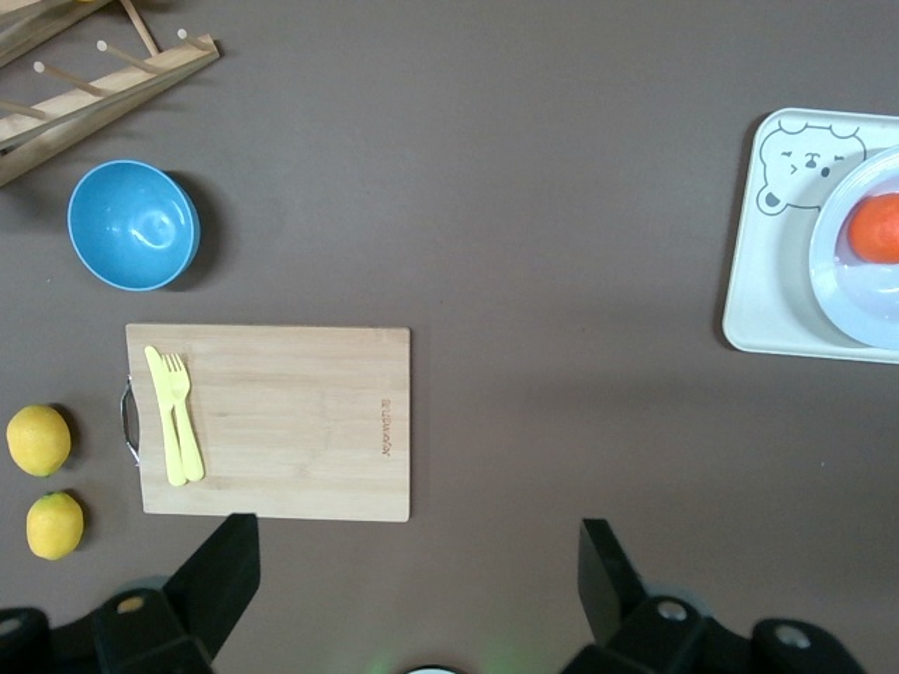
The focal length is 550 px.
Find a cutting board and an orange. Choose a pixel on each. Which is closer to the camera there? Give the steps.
Cutting board: at (298, 407), depth ≈ 64.2 cm
Orange: at (873, 232), depth ≈ 56.7 cm
Comparison: 56.7 < 64.2
Closer to the camera: orange
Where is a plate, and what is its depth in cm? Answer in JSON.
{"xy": [857, 291], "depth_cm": 61.9}
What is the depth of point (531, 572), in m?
0.69
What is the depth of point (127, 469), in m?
0.67
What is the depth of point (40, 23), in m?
0.56
